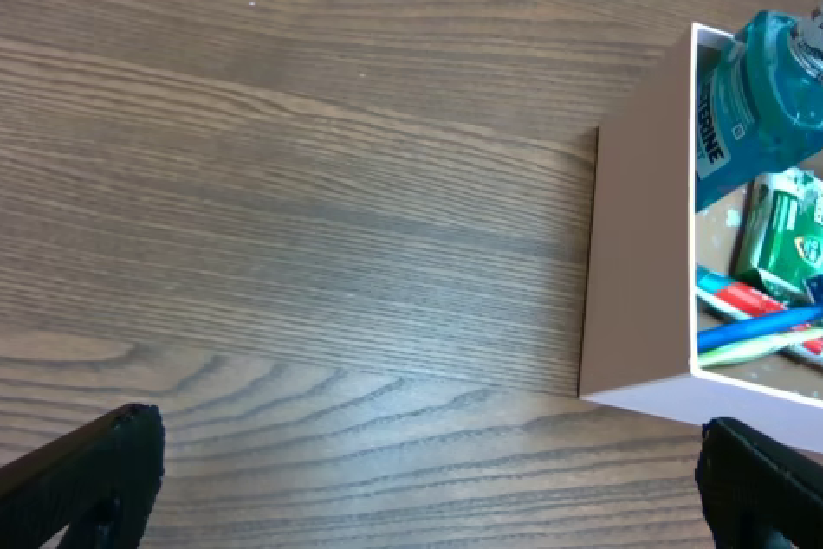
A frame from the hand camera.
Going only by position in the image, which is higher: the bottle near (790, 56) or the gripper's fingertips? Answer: the bottle near (790, 56)
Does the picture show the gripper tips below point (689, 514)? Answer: no
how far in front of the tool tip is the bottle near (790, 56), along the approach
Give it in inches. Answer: about 7.3in
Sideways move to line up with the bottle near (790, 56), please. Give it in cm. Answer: right: 16.0cm
